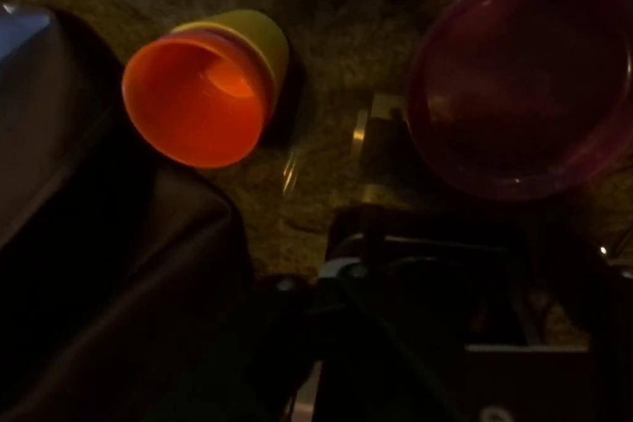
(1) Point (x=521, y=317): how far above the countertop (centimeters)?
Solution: 6.8
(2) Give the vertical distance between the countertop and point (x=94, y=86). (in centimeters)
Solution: 5.1
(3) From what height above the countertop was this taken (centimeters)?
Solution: 35.5
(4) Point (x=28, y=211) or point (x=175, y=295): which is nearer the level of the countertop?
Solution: point (x=175, y=295)
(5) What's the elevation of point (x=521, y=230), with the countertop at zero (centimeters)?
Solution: 0.0
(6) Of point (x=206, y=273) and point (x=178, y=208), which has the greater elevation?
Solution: point (x=206, y=273)
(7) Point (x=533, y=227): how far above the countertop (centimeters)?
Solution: 0.0
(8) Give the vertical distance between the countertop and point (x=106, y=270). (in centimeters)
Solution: 8.4
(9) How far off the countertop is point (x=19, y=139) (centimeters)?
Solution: 11.0
